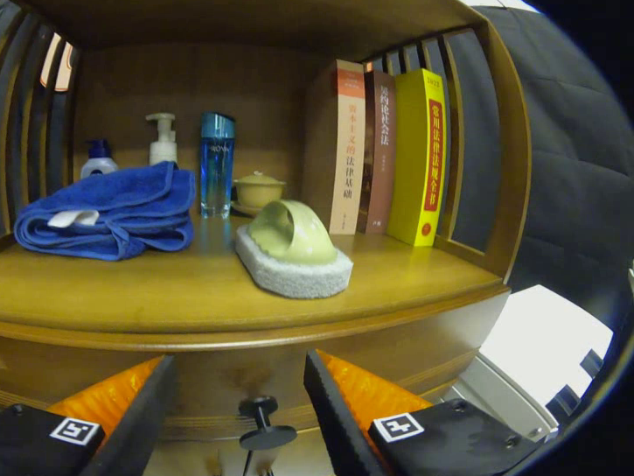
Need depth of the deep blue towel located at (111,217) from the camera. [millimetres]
202 mm
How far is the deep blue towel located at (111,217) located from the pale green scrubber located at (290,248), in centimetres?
16.1 cm
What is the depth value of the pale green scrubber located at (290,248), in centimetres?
19.5 cm
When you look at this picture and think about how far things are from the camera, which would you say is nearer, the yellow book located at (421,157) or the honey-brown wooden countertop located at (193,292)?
the honey-brown wooden countertop
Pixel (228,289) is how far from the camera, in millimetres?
189 mm
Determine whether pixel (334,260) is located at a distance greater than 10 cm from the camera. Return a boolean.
true
